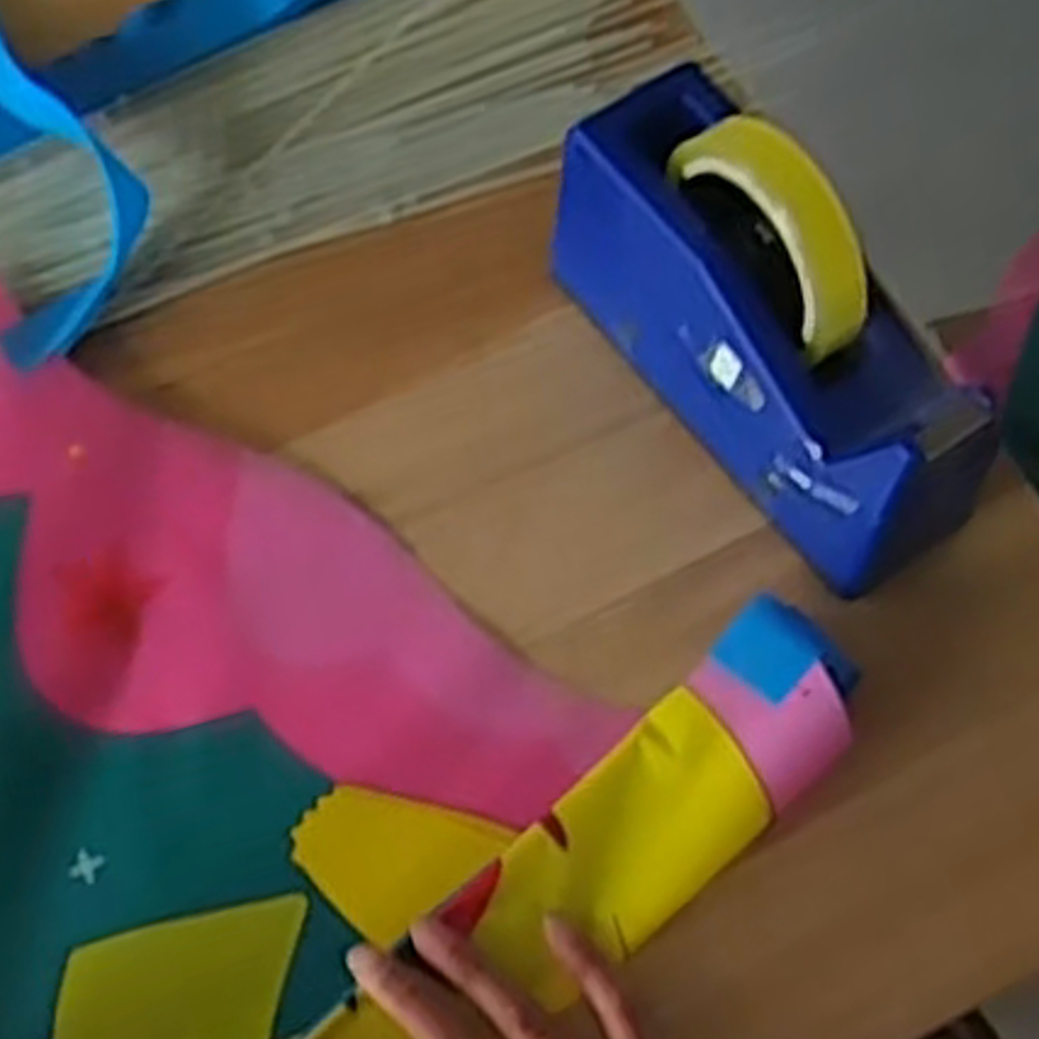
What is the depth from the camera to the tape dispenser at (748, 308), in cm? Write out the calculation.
Edges: (590, 114), (959, 526)
Real size across the line of sight ≈ 21.3 cm
Size in the image = √((959 − 590)² + (526 − 114)²) = 553 px
Focal length ≈ 1560 px
Distance = focal length × real size / size in the image = 1560 × 21.3 / 553 = 60.1 cm
